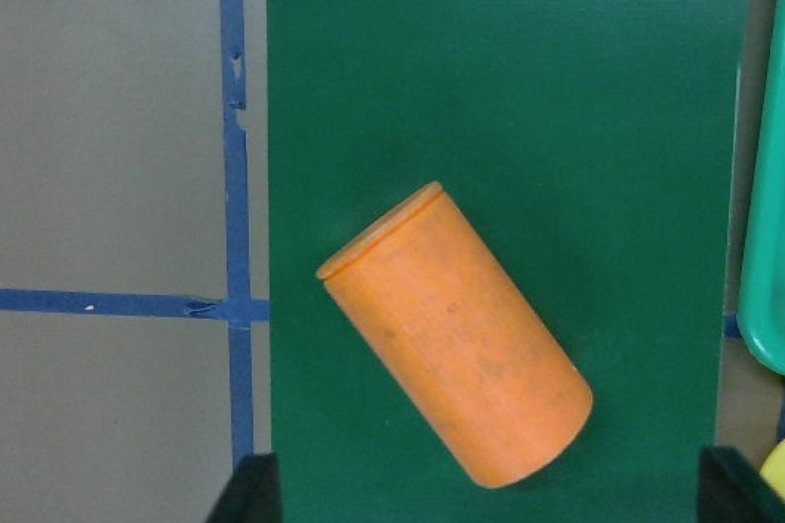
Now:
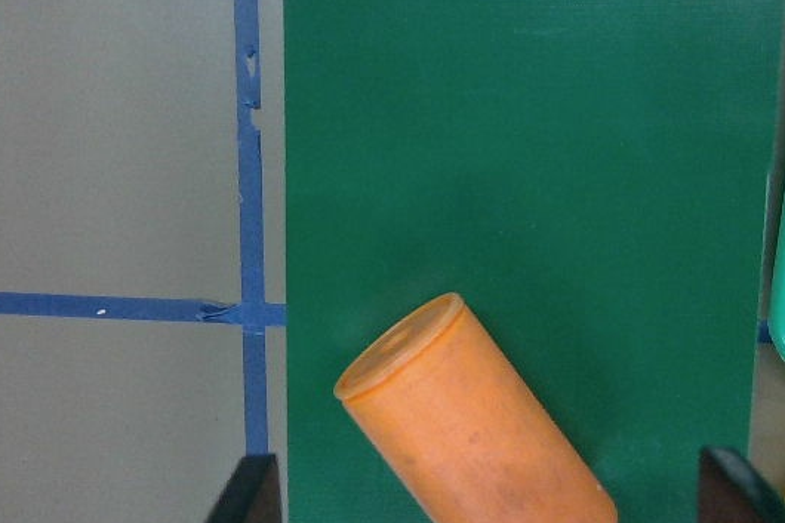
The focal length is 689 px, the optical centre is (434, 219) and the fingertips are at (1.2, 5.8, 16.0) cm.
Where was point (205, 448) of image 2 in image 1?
[192, 441]
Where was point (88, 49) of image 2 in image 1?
[76, 50]
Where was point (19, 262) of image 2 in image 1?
[8, 259]
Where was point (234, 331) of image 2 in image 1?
[220, 326]
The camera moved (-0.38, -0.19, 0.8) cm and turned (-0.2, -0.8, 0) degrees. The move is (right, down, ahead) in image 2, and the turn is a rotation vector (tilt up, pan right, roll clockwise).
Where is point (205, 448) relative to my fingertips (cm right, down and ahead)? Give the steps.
In image 1: (192, 441)
Lens distortion: small, but the point shifts too little to triangulate reliably
Estimated depth: about 30.4 cm
Right of the camera = (x - centre x) * depth / focal length = (205 - 434) * 30.4 / 689 = -10.1 cm
Down from the camera = (y - centre y) * depth / focal length = (448 - 219) * 30.4 / 689 = 10.1 cm
From the fingertips = (right, down, depth) - fingertips = (-10.1, 10.1, 30.4) - (1.2, 5.8, 16.0) = (-11.3, 4.3, 14.4) cm
Between the fingers? no
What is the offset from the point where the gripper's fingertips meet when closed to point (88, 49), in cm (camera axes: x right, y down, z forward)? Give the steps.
In image 1: (76, 50)
Lens distortion: small
With the camera's turn undone = (76, 50) rotated by (0.2, 0.8, 0) degrees = (88, 49)
Parallax in x = 88 - 88 = 0 px, too small to triangulate
Estimated depth: about 28.7 cm
Right of the camera = (x - centre x) * depth / focal length = (88 - 434) * 28.7 / 689 = -14.4 cm
Down from the camera = (y - centre y) * depth / focal length = (49 - 219) * 28.7 / 689 = -7.1 cm
From the fingertips = (right, down, depth) - fingertips = (-14.4, -7.1, 28.7) - (1.2, 5.8, 16.0) = (-15.6, -12.9, 12.7) cm
Between the fingers? no
